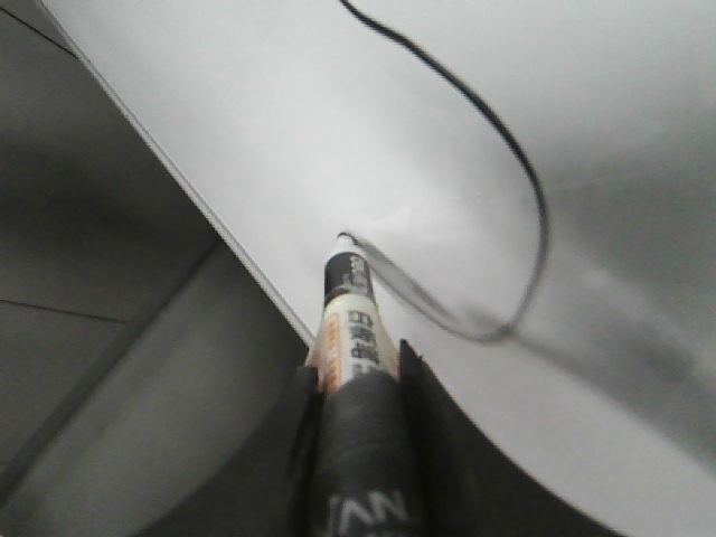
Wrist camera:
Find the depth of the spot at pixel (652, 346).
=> around 11.0 centimetres
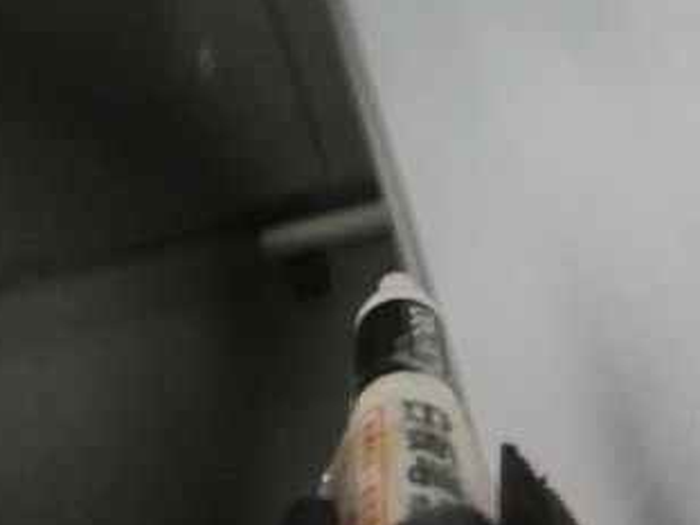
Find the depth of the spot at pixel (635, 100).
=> around 40.8 centimetres
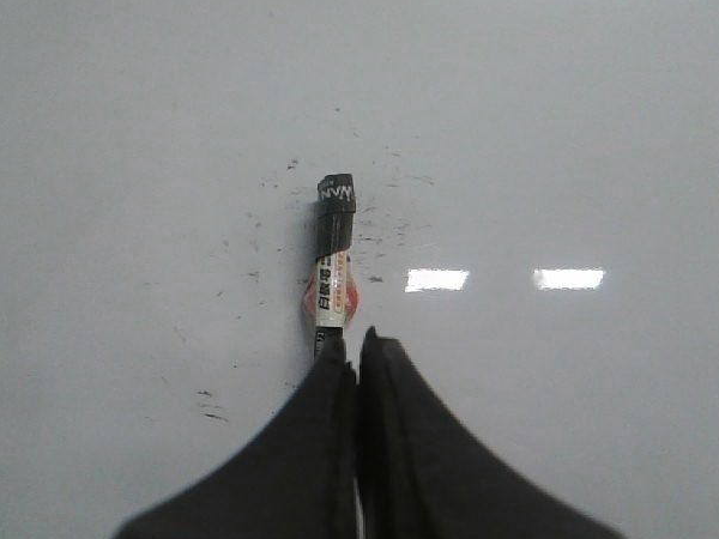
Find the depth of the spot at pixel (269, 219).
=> around 33.2 centimetres
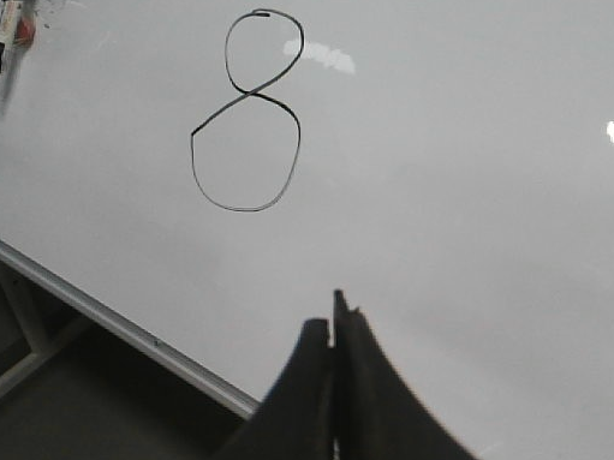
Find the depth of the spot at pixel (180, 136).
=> around 49.1 centimetres
